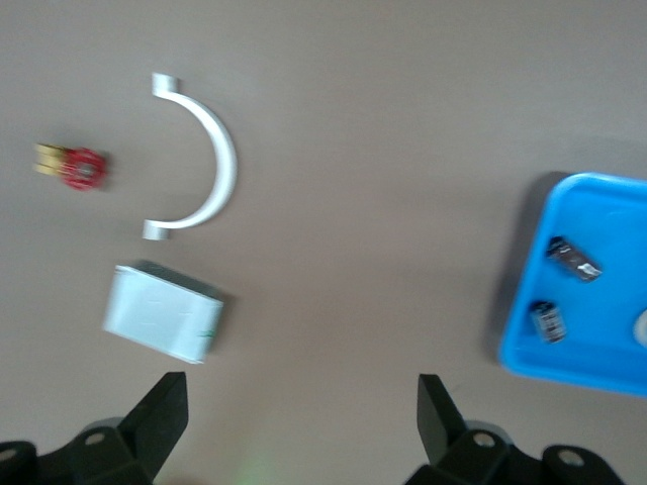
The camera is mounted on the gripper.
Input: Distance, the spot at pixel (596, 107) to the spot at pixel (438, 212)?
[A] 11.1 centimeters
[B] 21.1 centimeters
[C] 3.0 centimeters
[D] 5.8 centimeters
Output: [B] 21.1 centimeters
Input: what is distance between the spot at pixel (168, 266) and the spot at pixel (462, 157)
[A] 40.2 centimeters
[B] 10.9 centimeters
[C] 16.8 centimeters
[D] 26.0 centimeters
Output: [A] 40.2 centimeters
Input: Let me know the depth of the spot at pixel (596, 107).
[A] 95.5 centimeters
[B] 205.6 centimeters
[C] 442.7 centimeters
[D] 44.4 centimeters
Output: [D] 44.4 centimeters
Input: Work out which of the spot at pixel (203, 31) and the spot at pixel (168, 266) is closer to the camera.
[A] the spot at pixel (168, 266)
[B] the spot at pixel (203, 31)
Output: [B] the spot at pixel (203, 31)
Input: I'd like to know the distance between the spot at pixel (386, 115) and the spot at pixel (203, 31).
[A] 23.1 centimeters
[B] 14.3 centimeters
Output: [A] 23.1 centimeters
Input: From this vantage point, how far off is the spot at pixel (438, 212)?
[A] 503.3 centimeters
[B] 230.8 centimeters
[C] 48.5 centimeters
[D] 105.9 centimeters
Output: [C] 48.5 centimeters
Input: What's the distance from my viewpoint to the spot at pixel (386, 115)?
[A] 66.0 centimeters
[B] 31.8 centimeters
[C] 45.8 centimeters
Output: [C] 45.8 centimeters
